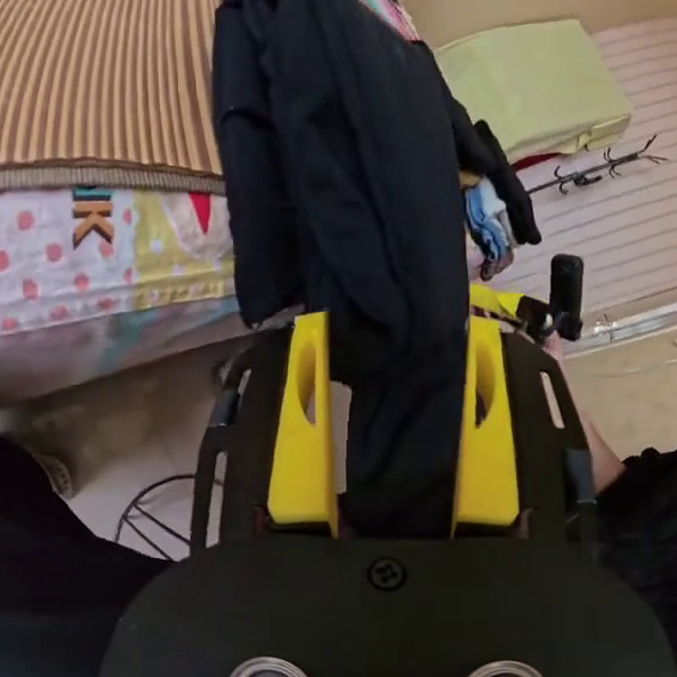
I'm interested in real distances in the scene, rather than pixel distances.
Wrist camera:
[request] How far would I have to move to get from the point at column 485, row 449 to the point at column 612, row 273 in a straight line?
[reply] approx. 275.4 centimeters
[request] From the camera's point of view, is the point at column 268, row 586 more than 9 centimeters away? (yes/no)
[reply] no
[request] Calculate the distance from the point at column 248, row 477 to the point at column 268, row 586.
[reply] approx. 2.8 centimeters
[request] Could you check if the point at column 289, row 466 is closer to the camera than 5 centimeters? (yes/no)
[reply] no
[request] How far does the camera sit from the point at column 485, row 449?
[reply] approx. 7.0 centimeters
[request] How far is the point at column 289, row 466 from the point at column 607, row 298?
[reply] approx. 279.6 centimeters
